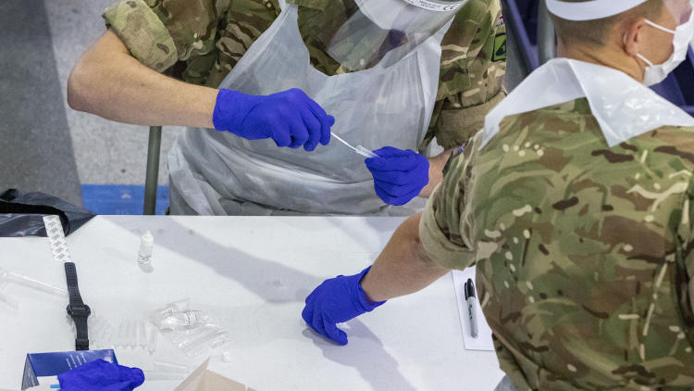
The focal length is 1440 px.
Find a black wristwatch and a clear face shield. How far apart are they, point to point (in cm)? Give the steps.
Black wristwatch: pixel (77, 309), depth ≈ 228.5 cm
Clear face shield: pixel (685, 6), depth ≈ 196.8 cm
Gap in the image plane ≈ 102.3 cm
Depth gap = 228.5 − 196.8 = 31.7 cm
Distance = √(gap in the image plane² + depth gap²) = √(102.3² + 31.7²) = 107.1 cm
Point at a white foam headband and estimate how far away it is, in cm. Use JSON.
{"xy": [605, 2], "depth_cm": 191.3}
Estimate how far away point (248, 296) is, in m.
2.392
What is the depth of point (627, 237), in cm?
186.3
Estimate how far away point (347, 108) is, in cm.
263.4
